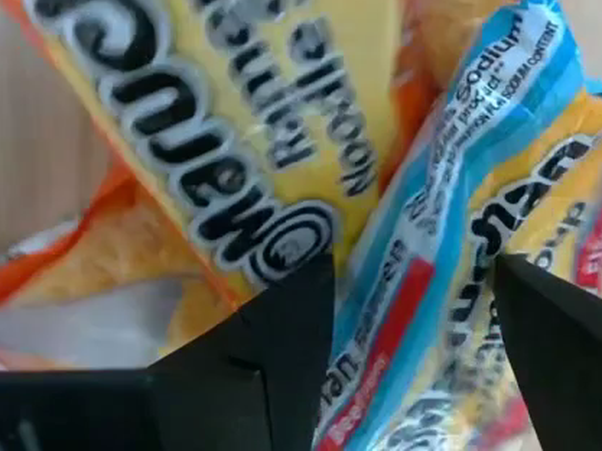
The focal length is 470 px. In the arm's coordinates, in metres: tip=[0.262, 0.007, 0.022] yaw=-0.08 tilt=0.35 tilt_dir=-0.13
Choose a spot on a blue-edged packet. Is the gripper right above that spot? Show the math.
Blue-edged packet: at (468, 221)
Spot straight below the gripper: (414, 277)
Gap right in the image ≈ 0.008 m
Gap up in the image ≈ 0.017 m
Image right, in the arm's axes = (cos(yaw), sin(yaw)) = (cos(-0.08), sin(-0.08)) = (0.997, -0.080)
Image up, in the arm's axes = (-sin(yaw), cos(yaw)) = (0.080, 0.997)
Move = gap right · image right + gap up · image up = 0.008 · (0.997, -0.080) + 0.017 · (0.080, 0.997) = (0.009, 0.016) m
Goal = tip + move = (0.262, 0.007) + (0.009, 0.016) = (0.271, 0.023) m
Length of the move = √(0.009² + 0.016²) = 0.018 m
Lined up (within 0.02 m)? 0.018 < 0.02, so yes
